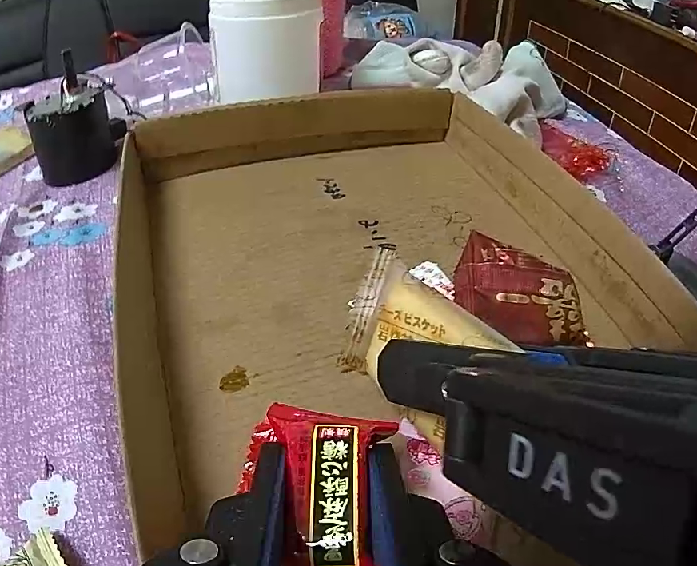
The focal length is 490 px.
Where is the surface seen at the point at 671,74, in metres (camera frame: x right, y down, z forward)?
(0.611, -0.408, 0.723)

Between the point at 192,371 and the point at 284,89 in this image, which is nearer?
the point at 192,371

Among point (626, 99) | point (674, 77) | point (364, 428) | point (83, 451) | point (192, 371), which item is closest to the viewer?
point (364, 428)

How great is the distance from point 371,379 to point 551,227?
5.41 inches

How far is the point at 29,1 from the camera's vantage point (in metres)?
0.989

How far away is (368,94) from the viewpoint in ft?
0.940

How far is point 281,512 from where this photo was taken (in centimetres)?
9.4

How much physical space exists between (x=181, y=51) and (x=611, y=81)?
91.9 centimetres

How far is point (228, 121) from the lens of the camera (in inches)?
10.48

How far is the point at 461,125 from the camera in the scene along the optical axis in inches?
12.04

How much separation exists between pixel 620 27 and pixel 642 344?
0.940m

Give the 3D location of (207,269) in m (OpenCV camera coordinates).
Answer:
(-0.064, -0.007, 0.216)

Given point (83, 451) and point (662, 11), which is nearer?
point (83, 451)

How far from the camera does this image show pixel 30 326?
7.44 inches

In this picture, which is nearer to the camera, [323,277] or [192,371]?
[192,371]

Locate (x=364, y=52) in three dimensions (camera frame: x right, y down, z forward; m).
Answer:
(0.019, -0.243, 0.477)

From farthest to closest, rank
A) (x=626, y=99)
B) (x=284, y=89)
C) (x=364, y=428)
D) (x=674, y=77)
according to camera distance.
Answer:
1. (x=626, y=99)
2. (x=674, y=77)
3. (x=284, y=89)
4. (x=364, y=428)

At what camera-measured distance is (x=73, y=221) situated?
252mm

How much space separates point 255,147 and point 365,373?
0.548 feet

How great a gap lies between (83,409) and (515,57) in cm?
39.2

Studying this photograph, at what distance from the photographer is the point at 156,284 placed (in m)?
0.207

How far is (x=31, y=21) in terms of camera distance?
3.253ft

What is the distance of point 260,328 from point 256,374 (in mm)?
22
